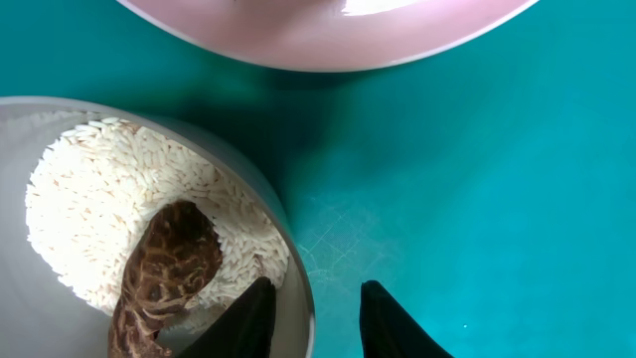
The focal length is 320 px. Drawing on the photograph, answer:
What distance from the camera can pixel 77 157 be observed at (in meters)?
0.10

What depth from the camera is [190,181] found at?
10.9cm

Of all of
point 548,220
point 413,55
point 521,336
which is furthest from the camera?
point 521,336

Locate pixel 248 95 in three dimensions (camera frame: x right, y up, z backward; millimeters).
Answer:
(-25, 30, -115)

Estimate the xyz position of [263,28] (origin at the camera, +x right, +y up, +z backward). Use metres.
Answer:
(-0.016, 0.043, -0.092)

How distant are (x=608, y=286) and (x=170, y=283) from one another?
0.602 feet

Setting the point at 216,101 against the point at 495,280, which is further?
the point at 495,280

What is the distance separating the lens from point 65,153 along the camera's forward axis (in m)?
0.10

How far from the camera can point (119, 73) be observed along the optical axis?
0.11 m

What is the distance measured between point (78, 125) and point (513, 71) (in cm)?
14.6

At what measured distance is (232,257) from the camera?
0.389 ft

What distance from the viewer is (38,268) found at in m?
0.12

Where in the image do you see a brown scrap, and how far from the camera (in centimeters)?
(170, 268), 10.1 centimeters

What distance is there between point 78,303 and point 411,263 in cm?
13.6

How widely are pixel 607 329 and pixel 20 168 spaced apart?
0.825 feet

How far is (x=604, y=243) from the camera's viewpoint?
13.7 centimetres

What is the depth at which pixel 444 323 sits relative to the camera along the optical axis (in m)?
0.15

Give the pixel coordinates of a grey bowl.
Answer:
[283,253]

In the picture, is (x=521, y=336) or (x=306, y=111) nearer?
(x=306, y=111)
